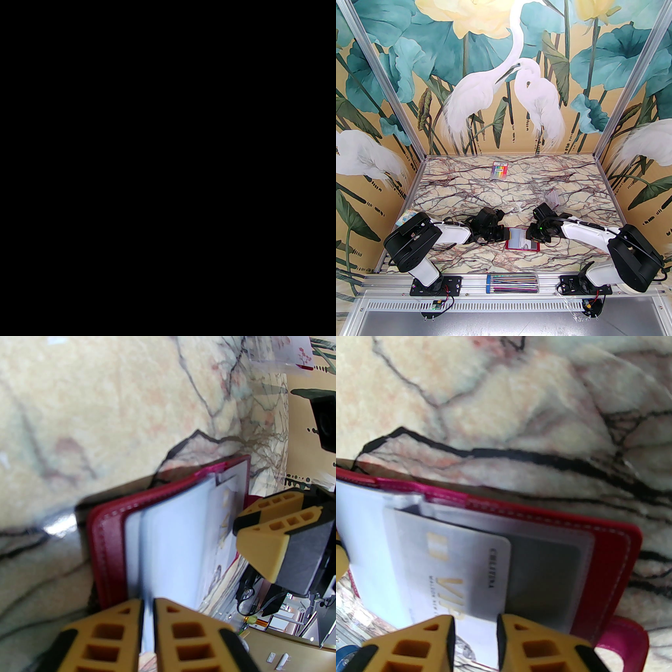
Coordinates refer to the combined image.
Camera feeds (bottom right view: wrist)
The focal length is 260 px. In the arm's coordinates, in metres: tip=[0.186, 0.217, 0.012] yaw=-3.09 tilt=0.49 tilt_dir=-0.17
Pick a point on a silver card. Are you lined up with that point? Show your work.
Silver card: at (456, 561)
Spot straight below the gripper: (485, 602)
Error right in the picture: about -0.012 m
Error up in the picture: about 0.016 m
Picture right, in the arm's axes = (cos(yaw), sin(yaw)) = (cos(-3.09), sin(-3.09)) = (-0.999, -0.052)
Picture up, in the arm's axes = (-sin(yaw), cos(yaw)) = (0.052, -0.999)
Move = error right * picture right + error up * picture up = -0.012 * (-0.999, -0.052) + 0.016 * (0.052, -0.999) = (0.013, -0.015) m
New position = tip + move = (0.186, 0.217) + (0.013, -0.015) = (0.199, 0.202) m
Length of the move = sqrt(0.013^2 + (-0.015)^2) = 0.01985 m
Lined up (within 0.02 m)? 0.01985 < 0.02, so yes
